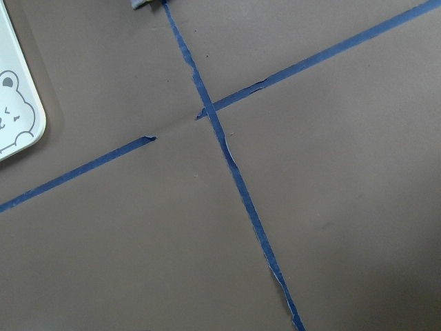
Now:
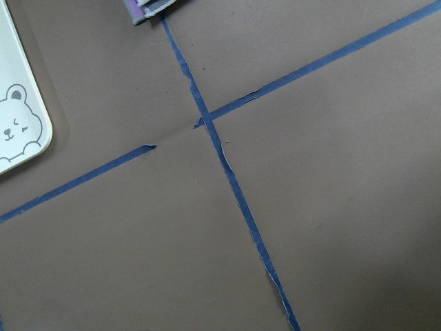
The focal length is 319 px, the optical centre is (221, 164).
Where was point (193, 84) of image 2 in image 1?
[196, 73]
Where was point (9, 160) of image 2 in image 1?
[1, 150]
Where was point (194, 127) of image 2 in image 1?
[196, 118]
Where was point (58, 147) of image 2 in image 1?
[52, 137]
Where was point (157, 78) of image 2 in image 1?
[157, 66]
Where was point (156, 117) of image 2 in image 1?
[156, 107]
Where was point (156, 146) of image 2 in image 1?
[155, 138]
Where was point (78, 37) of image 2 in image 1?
[73, 21]
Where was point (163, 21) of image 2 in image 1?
[164, 5]
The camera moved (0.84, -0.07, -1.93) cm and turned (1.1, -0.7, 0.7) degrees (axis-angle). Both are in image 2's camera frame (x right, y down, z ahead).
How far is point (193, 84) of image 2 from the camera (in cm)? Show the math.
Match in image 1: (196, 73)
Lens distortion: small
Without the rotation = (196, 73) rotated by (-1.1, 0.7, -0.7) degrees = (199, 80)
Shift in x = 199 − 193 = 6 px, too small to triangulate
Depth by eye ≈ 39.5 cm
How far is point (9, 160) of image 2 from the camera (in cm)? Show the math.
Match in image 1: (1, 150)
Lens distortion: small
Without the rotation = (1, 150) rotated by (-1.1, 0.7, -0.7) degrees = (7, 159)
Shift in x = 7 − 9 = -2 px, too small to triangulate
Depth by eye ≈ 44.8 cm
